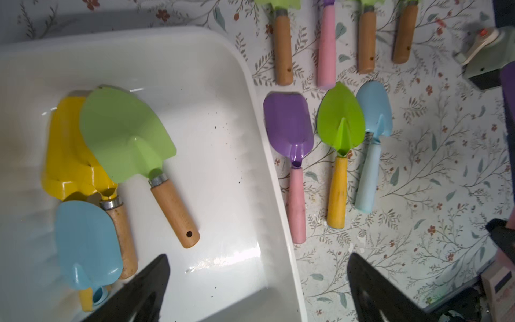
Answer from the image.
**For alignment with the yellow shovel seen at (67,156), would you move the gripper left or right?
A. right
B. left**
B

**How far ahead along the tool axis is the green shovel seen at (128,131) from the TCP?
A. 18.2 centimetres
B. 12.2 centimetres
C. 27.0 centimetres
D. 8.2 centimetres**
B

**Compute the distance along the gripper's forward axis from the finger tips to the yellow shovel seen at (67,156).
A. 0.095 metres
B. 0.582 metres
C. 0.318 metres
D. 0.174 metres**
A

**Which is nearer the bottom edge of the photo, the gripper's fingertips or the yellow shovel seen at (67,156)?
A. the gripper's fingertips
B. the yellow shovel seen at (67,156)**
A

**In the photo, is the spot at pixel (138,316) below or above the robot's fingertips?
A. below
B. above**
A

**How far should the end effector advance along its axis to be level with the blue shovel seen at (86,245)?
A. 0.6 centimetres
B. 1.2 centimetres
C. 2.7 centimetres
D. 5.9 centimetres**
D

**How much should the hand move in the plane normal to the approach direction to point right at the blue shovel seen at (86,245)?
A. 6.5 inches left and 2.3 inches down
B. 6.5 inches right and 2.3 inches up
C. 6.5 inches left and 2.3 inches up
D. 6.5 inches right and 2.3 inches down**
A

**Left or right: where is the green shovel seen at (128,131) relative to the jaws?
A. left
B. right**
A

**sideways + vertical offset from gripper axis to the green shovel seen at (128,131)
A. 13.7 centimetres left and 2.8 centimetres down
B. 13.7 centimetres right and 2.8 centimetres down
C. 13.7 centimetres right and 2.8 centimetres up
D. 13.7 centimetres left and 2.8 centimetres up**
D

